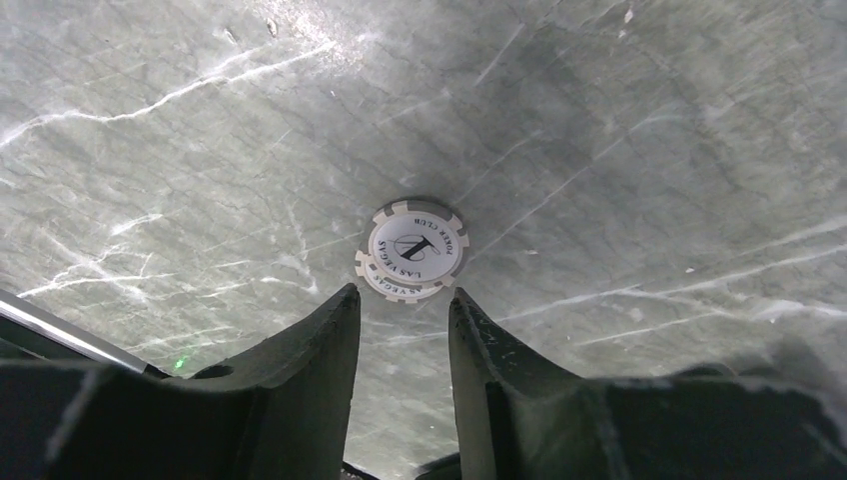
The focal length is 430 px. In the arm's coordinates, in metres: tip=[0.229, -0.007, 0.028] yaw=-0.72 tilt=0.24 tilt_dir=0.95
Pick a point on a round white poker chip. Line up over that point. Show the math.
Round white poker chip: at (416, 244)
Spot straight below the gripper: (407, 260)
Error right in the picture ≈ 0.004 m
Error up in the picture ≈ 0.008 m
Picture right, in the arm's axes = (cos(yaw), sin(yaw)) = (cos(-0.72), sin(-0.72)) = (0.752, -0.659)
Picture up, in the arm's axes = (-sin(yaw), cos(yaw)) = (0.659, 0.752)
Move = error right × picture right + error up × picture up = 0.004 × (0.752, -0.659) + 0.008 × (0.659, 0.752) = (0.008, 0.003) m
New position = tip + move = (0.229, -0.007) + (0.008, 0.003) = (0.237, -0.004) m
Distance to move = √(0.008² + 0.003²) = 0.009 m
Lined up already (within 0.02 m)? 0.009 < 0.02, so yes
